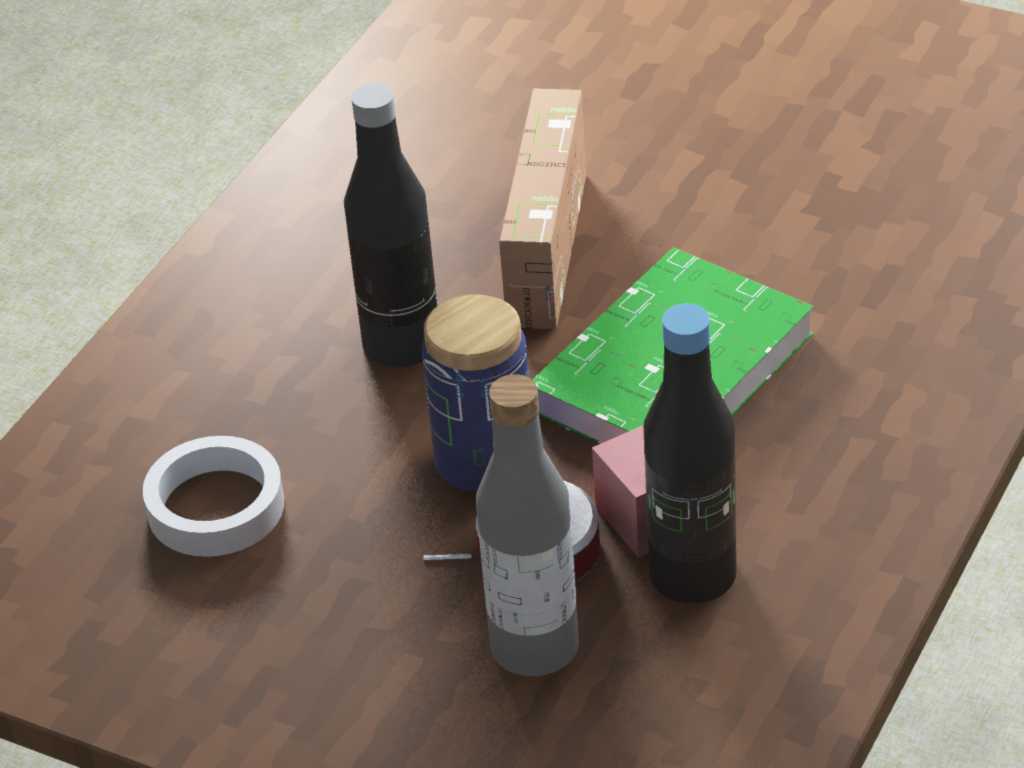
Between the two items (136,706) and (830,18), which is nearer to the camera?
(136,706)

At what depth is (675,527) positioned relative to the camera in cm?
186.6

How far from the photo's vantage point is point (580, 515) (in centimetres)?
193.2

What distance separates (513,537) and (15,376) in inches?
61.67

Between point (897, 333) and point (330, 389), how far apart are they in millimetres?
427

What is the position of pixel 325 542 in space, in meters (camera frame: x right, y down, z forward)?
(-0.131, 0.112, 1.978)

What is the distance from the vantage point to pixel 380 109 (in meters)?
1.968

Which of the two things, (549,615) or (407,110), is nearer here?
(549,615)

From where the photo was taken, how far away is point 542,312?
2.120 meters

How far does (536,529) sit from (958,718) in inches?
43.45

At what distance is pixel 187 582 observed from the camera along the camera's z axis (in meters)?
1.957

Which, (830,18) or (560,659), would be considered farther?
(830,18)

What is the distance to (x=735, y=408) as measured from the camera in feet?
6.727

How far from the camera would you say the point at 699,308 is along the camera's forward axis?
1786 mm

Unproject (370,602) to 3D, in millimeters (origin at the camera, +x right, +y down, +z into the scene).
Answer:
(-97, 150, 1932)

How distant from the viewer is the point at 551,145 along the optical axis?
2160mm

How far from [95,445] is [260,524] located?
0.168m

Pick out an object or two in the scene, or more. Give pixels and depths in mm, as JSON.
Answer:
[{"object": "bottle", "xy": [387, 235], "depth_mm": 2024}]
